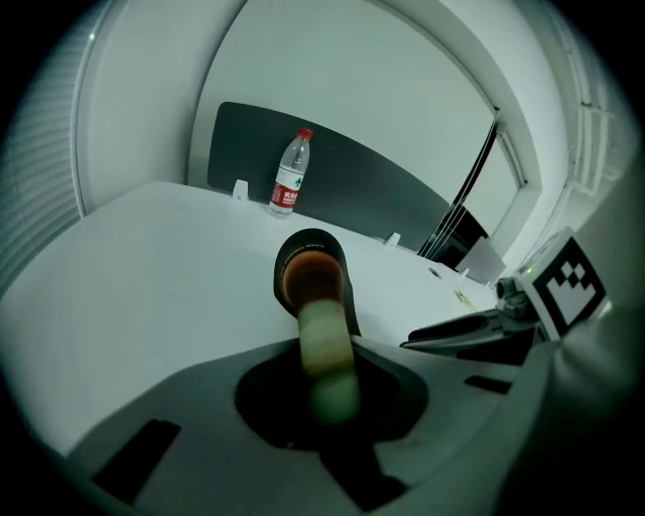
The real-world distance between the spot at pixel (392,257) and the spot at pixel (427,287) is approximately 147 mm.
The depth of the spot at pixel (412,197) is 435 mm.
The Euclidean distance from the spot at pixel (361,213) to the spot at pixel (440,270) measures 485 mm.
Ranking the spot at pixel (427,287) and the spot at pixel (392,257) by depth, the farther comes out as the spot at pixel (392,257).
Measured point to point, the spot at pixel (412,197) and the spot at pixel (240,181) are 523 mm apart.
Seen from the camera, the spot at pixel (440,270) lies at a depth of 597 mm.
